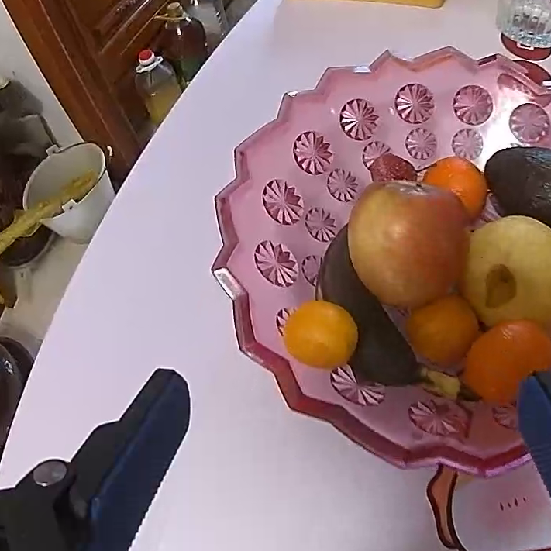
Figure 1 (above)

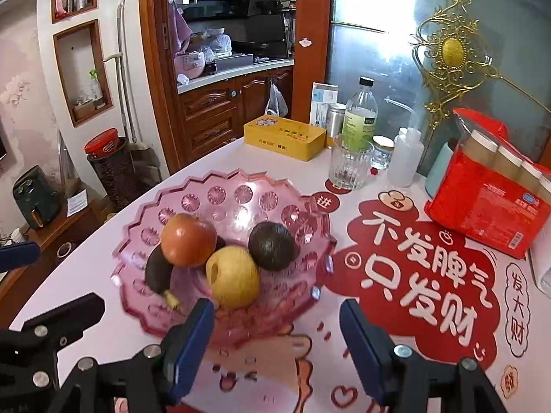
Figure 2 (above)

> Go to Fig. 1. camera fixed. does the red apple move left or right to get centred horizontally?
Left
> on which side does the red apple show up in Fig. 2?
Left
